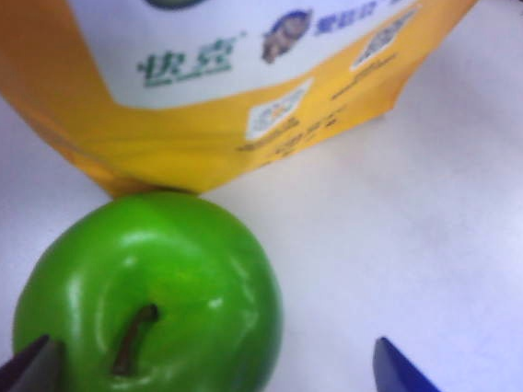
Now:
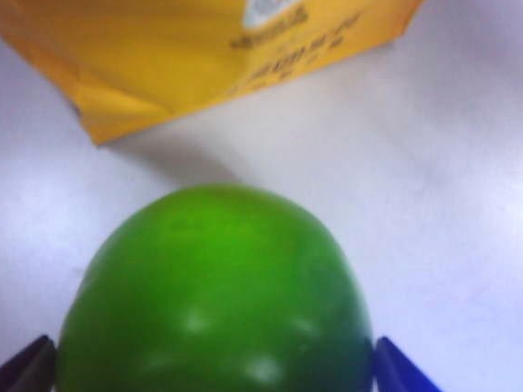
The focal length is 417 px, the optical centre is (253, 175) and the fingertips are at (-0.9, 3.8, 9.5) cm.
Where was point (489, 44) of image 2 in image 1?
[476, 109]
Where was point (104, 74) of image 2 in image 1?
[131, 169]
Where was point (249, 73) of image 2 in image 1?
[253, 163]
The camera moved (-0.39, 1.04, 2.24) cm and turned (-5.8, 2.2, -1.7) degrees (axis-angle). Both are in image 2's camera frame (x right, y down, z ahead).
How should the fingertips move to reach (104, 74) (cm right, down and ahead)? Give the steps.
In image 1: (131, 169)
Lens distortion: small
With the camera's turn undone = (131, 169) rotated by (5.8, -2.2, 1.7) degrees = (113, 122)
Shift in y = 122 - 74 = 48 px
Pixels from centre = 122 - 175 = -53 px
Depth = (focal length * move down - pixels from centre * move ahead) / shift = (417 * 1.04 - (-53) * 2.24) / 48 = (433.68 - (-118.72)) / 48 = 552.4 / 48 = 11.5 cm
Right of the camera = (x - centre x) * depth / focal length = (104 - 253) * 11.5 / 417 = -4.1 cm
Down from the camera = (y - centre y) * depth / focal length = (74 - 175) * 11.5 / 417 = -2.8 cm
From the fingertips = (right, down, depth) - fingertips = (-4.1, -2.8, 11.5) - (-0.9, 3.8, 9.5) = (-3.2, -6.6, 2.0) cm
Between the fingers? no
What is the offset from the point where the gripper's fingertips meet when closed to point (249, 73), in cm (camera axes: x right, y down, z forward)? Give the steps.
In image 1: (253, 163)
Lens distortion: small
With the camera's turn undone = (253, 163) rotated by (5.8, -2.2, 1.7) degrees = (238, 120)
Shift in y = 120 - 73 = 47 px
Pixels from centre = 120 - 175 = -55 px
Depth = (focal length * move down - pixels from centre * move ahead) / shift = (417 * 1.04 - (-55) * 2.24) / 47 = (433.68 - (-123.2)) / 47 = 556.88 / 47 = 11.8 cm
Right of the camera = (x - centre x) * depth / focal length = (249 - 253) * 11.8 / 417 = -0.1 cm
Down from the camera = (y - centre y) * depth / focal length = (73 - 175) * 11.8 / 417 = -2.9 cm
From the fingertips = (right, down, depth) - fingertips = (-0.1, -2.9, 11.8) - (-0.9, 3.8, 9.5) = (0.8, -6.7, 2.3) cm
Between the fingers? no
